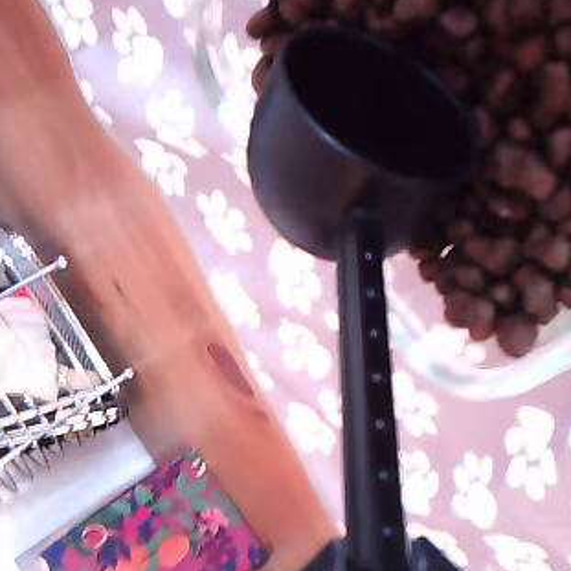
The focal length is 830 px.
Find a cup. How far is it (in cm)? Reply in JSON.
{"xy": [357, 125], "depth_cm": 17.5}
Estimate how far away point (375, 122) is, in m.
0.175
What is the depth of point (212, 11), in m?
0.290
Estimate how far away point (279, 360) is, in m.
0.396
